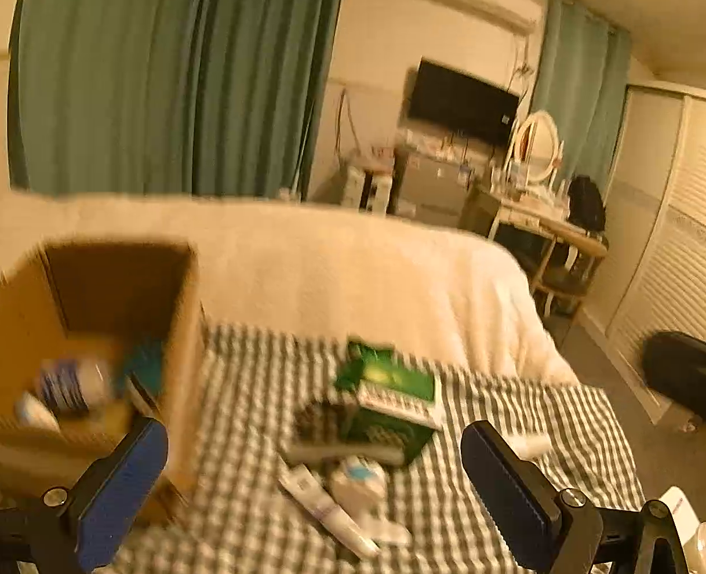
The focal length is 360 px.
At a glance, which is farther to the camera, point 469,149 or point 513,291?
point 469,149

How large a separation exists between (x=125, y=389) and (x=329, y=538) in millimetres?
275

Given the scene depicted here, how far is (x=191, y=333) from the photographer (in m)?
0.324

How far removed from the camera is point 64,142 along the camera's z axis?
3.127 feet

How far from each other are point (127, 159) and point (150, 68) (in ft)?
1.845

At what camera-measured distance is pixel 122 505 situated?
0.211 ft

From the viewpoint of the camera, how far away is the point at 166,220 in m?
0.616

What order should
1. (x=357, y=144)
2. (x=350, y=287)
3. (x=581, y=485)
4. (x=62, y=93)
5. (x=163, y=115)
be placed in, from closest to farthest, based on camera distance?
(x=581, y=485) → (x=350, y=287) → (x=62, y=93) → (x=163, y=115) → (x=357, y=144)

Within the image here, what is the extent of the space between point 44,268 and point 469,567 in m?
0.596

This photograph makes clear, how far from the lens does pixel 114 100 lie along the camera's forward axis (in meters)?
1.220

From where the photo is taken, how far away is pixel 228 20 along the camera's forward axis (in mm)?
1846

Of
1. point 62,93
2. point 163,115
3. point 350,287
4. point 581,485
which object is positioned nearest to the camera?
point 581,485

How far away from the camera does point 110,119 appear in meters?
1.235

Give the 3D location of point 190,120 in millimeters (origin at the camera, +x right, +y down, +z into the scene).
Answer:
(-1069, -1167, 2098)

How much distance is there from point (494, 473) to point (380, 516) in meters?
0.281

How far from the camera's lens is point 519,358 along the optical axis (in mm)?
571

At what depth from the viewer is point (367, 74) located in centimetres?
204.3

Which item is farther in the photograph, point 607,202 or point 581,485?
point 607,202

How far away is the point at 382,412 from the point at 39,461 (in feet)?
0.983

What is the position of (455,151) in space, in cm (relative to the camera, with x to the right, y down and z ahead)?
(70.4, -91.6, 224.6)

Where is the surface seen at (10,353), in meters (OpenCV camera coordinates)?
(-0.373, 0.063, 0.255)

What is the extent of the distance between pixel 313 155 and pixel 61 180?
5.200 ft
